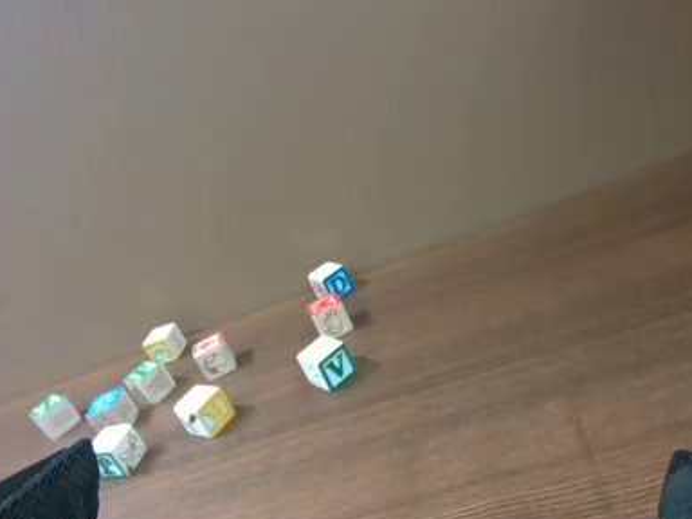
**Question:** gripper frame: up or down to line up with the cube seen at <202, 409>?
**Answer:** Down.

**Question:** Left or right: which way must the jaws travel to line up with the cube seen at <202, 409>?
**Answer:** Left.

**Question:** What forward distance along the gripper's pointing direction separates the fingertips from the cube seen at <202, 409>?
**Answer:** ~11.7 in.

